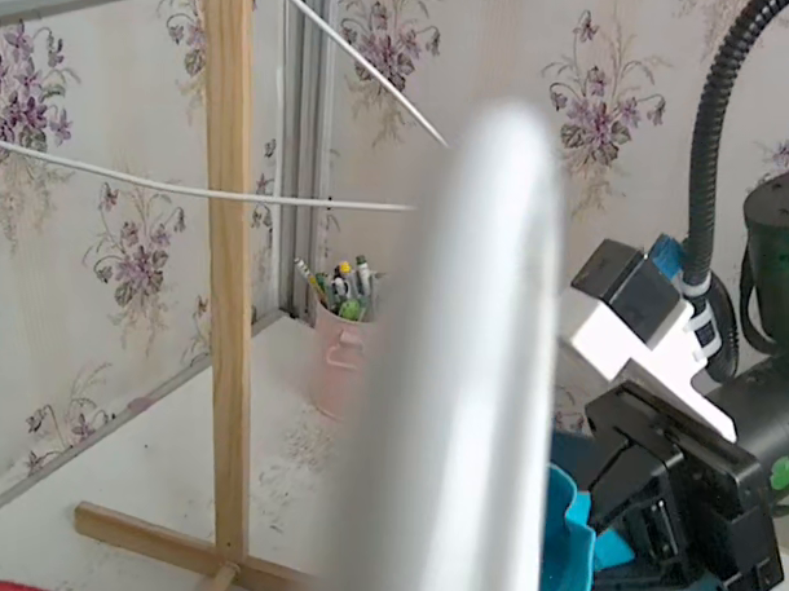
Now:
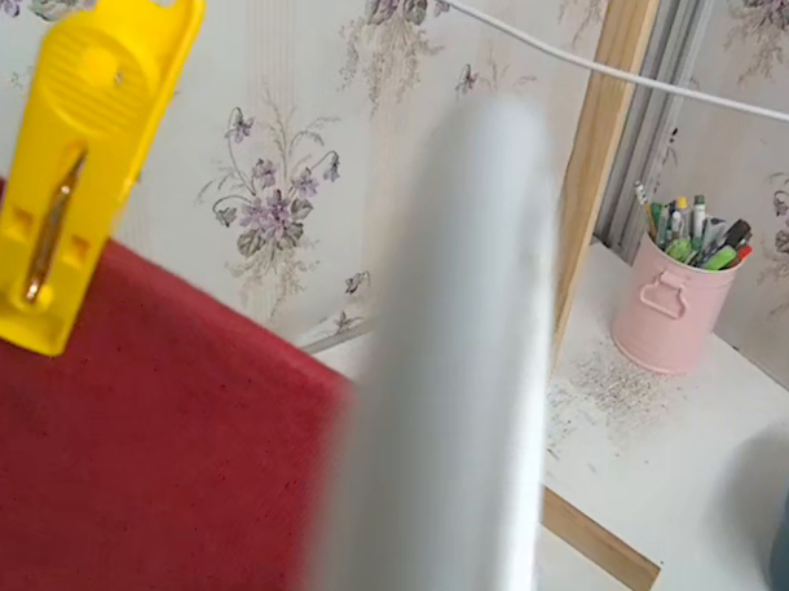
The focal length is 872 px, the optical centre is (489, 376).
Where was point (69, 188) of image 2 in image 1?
out of view
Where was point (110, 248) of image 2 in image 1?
out of view
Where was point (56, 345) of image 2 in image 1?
out of view
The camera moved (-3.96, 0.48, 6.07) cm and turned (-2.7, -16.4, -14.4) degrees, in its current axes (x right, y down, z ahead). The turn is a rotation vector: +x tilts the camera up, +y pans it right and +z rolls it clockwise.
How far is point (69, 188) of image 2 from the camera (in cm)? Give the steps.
Match in image 1: out of view, so can't triangulate
Estimated depth ≈ 11.0 cm
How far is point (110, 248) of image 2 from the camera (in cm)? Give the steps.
Match in image 1: out of view, so can't triangulate
Estimated depth ≈ 12.4 cm
